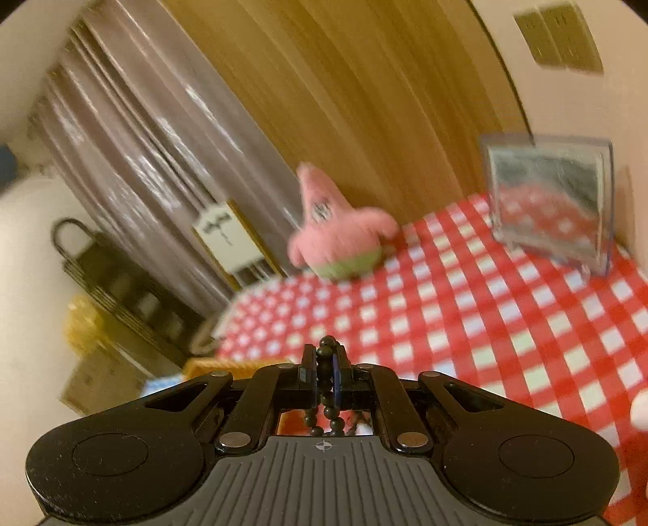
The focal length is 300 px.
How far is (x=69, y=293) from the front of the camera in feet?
5.28

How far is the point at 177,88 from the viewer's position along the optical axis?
1251 millimetres

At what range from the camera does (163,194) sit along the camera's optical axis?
1.66 meters

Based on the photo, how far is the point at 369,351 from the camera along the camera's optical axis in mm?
465

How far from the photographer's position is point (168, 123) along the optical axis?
1.37 meters

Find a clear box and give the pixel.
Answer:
(551, 202)

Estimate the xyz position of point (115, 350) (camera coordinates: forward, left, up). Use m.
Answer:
(1.607, 1.360, -0.466)

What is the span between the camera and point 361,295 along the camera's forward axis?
586 millimetres

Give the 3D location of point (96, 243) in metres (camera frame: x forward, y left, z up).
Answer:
(1.911, 1.813, 0.285)

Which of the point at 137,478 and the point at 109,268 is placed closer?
the point at 137,478

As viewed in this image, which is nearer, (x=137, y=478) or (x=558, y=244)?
(x=137, y=478)

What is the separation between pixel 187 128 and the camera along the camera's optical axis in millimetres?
1406

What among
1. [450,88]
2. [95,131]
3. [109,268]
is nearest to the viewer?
[450,88]

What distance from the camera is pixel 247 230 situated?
1640 millimetres

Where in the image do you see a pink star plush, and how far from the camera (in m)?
(335, 239), 0.577 m

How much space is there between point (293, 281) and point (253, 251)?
990 millimetres

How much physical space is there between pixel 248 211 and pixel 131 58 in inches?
49.08

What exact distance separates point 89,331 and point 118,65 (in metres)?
1.68

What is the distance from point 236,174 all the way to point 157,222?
695 millimetres
